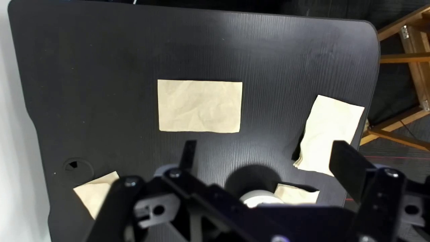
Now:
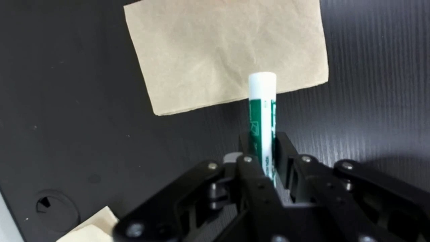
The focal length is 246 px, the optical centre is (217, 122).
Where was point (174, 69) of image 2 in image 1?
[174, 112]
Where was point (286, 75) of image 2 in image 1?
[223, 126]
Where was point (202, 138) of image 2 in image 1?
[179, 145]
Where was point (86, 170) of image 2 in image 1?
[109, 150]
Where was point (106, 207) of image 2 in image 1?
[114, 171]
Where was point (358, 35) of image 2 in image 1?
[252, 117]
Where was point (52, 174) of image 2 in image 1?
[85, 149]
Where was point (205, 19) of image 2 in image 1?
[194, 96]
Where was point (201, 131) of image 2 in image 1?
[180, 141]
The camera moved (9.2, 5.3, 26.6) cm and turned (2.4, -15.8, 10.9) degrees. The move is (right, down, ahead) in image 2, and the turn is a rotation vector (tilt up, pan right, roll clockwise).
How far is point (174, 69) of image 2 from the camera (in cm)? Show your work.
Match in image 1: (174, 112)
Lens distortion: small
With the camera's turn undone = (174, 112) rotated by (-2.4, 15.8, -10.9) degrees = (242, 124)
Disparity in x = 242 − 174 = 68 px
Pixels from centre = 242 − 217 = 25 px
Depth = (focal length × move right − pixels from centre × move ahead) ÷ disparity = (246 × 9.2 − 25 × 26.6) ÷ 68 = (2263.2 − 665) ÷ 68 = 1598.2 ÷ 68 = 23.5 cm
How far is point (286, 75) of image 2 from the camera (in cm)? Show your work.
Match in image 1: (223, 126)
Lens distortion: small
With the camera's turn undone = (223, 126) rotated by (-2.4, 15.8, -10.9) degrees = (294, 129)
Disparity in y = 129 − 75 = 54 px
Pixels from centre = 129 − 122 = 7 px
Depth = (focal length × move down − pixels from centre × move ahead) ÷ disparity = (246 × 5.3 − 7 × 26.6) ÷ 54 = (1303.8 − 186.2) ÷ 54 = 1117.6 ÷ 54 = 20.7 cm
